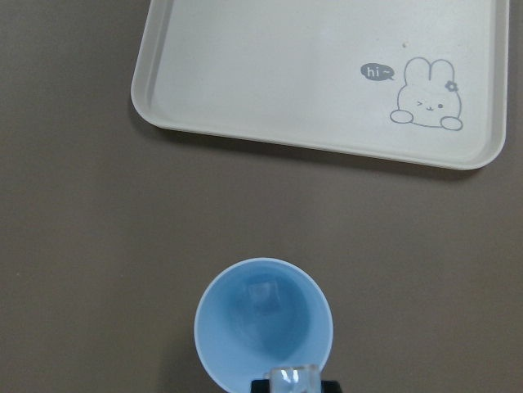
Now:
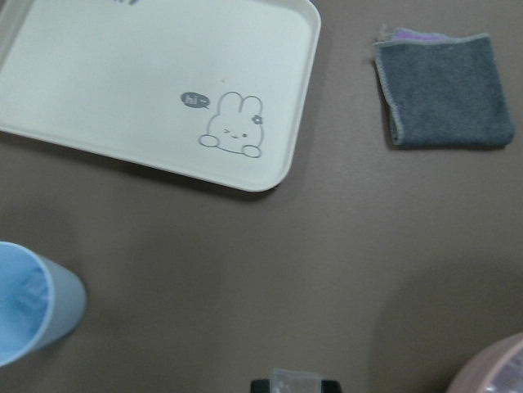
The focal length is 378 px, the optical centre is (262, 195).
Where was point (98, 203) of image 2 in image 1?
[294, 198]
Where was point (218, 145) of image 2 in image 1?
[413, 120]
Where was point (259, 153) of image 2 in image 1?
[460, 125]
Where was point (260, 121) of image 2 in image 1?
[455, 88]
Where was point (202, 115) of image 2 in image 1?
[388, 88]
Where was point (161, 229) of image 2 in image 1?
[367, 221]
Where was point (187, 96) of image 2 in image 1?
[367, 68]
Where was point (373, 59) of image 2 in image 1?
out of view
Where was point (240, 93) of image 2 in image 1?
[427, 58]
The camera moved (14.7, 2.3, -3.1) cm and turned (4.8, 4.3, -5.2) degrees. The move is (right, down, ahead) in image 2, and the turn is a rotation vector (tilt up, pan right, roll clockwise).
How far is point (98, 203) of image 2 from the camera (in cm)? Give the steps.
In image 1: (294, 198)
Lens distortion: small
Without the rotation = (294, 198) rotated by (-4.8, -4.3, 5.2) degrees = (264, 231)
Shift in x = 264 − 98 = 166 px
Pixels from centre = 264 − 262 = 2 px
Depth = (focal length × move right − pixels from centre × move ahead) ÷ shift = (378 × 14.7 − 2 × (-3.1)) ÷ 166 = (5556.6 − (-6.2)) ÷ 166 = 5562.8 ÷ 166 = 33.5 cm
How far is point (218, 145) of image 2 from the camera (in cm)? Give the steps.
In image 1: (413, 120)
Lens distortion: small
Without the rotation = (413, 120) rotated by (-4.8, -4.3, 5.2) degrees = (384, 166)
Shift in x = 384 − 218 = 166 px
Pixels from centre = 384 − 262 = 122 px
Depth = (focal length × move right − pixels from centre × move ahead) ÷ shift = (378 × 14.7 − 122 × (-3.1)) ÷ 166 = (5556.6 − (-378.2)) ÷ 166 = 5934.8 ÷ 166 = 35.8 cm
